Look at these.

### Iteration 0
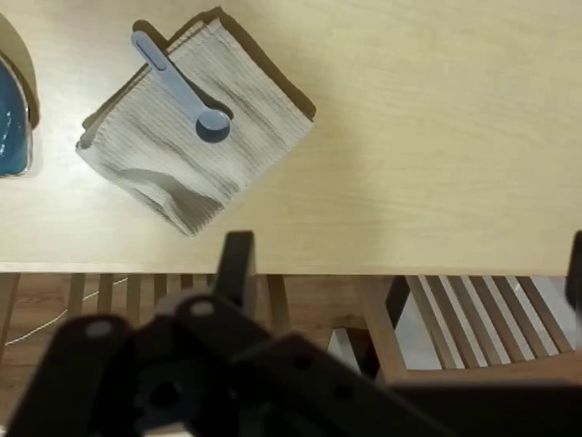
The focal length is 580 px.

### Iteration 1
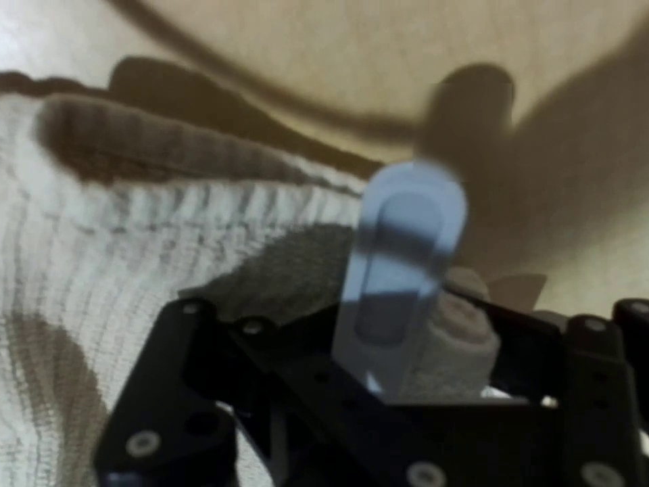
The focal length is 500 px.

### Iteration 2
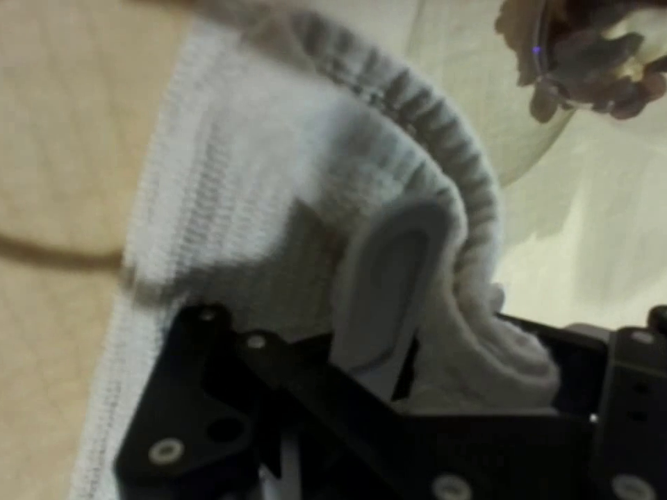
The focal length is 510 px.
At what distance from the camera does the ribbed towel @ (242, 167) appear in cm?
14.0cm

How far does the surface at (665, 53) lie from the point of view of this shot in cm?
16.1cm

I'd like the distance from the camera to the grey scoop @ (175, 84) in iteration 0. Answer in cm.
61.8cm

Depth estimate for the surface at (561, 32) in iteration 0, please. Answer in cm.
68.8cm

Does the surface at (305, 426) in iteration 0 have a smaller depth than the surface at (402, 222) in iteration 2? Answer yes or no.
yes

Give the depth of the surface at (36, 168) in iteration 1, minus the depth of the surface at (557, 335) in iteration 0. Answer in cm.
-88.8cm

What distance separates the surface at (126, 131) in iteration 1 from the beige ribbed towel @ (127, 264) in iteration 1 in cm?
3.2cm

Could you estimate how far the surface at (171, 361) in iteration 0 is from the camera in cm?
11.3cm

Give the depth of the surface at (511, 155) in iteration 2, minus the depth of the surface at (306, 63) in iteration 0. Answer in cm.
-46.4cm

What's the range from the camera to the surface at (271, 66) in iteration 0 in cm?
64.8cm

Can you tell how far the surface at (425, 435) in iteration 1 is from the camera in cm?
7.7cm

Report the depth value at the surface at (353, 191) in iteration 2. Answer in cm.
15.0cm

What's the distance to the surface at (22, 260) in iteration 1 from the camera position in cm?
11.8cm

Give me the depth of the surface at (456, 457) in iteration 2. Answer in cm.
7.5cm

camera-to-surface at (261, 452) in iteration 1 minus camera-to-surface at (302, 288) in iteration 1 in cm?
-2.7cm

